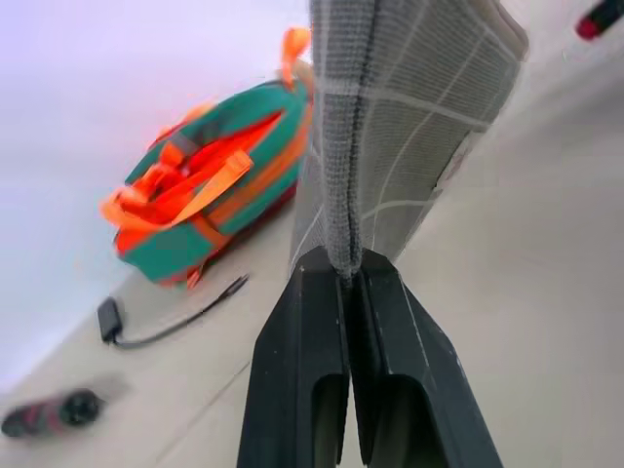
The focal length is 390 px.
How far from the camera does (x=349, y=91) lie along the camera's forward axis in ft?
0.206

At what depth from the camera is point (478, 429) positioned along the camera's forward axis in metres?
0.055

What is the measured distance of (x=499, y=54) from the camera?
108mm

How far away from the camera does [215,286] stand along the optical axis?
424mm

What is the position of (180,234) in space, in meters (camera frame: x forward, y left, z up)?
(0.392, 0.128, 0.001)

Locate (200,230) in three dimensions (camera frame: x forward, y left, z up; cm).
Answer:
(39.2, 10.8, 0.5)

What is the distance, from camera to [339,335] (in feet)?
0.203

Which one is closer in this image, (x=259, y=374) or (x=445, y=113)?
(x=259, y=374)

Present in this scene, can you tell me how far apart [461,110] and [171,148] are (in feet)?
1.205

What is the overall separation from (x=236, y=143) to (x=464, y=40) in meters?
0.357

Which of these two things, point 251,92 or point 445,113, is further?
point 251,92

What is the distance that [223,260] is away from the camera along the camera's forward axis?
1.505 feet

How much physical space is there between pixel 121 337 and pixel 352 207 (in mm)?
483

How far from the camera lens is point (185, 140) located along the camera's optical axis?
428 millimetres

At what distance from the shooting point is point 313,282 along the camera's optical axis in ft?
0.230

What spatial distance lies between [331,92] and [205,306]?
370 millimetres

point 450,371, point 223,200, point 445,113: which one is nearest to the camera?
point 450,371

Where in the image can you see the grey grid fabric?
(390,155)
